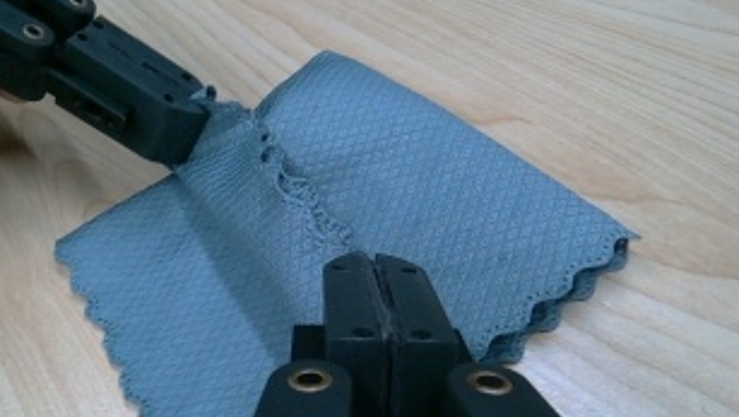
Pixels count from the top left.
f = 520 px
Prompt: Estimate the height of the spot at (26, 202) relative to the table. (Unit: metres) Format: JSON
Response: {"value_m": 0.000}

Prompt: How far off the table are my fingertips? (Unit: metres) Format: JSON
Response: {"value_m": 0.024}

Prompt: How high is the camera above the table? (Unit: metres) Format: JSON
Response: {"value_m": 0.121}

